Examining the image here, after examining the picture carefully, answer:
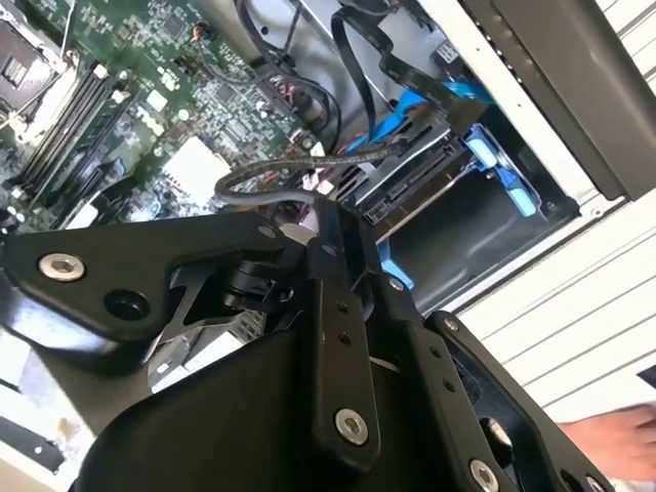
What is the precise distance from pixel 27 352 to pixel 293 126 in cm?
28.4

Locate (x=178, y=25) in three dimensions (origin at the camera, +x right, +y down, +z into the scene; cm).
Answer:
(-11.2, -16.6, 30.5)

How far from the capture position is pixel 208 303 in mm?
110

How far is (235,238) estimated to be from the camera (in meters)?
0.105

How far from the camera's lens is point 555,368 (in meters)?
0.406

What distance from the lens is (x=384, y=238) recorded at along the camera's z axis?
219 mm

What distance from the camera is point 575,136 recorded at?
6.58 inches

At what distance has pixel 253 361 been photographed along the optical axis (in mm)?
79

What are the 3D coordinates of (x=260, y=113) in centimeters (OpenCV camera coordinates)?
(-5.3, -10.5, 32.5)

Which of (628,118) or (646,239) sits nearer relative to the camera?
(628,118)

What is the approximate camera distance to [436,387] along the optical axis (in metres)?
0.080

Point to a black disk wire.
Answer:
(297, 164)

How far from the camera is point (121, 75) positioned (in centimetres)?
31.7

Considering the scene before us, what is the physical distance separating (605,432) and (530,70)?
23.33 inches

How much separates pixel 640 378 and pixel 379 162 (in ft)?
1.706

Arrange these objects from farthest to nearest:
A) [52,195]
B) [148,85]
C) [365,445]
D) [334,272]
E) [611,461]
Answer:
[611,461] > [52,195] > [148,85] > [334,272] > [365,445]

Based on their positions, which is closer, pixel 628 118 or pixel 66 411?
pixel 66 411

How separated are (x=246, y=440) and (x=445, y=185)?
6.55 inches
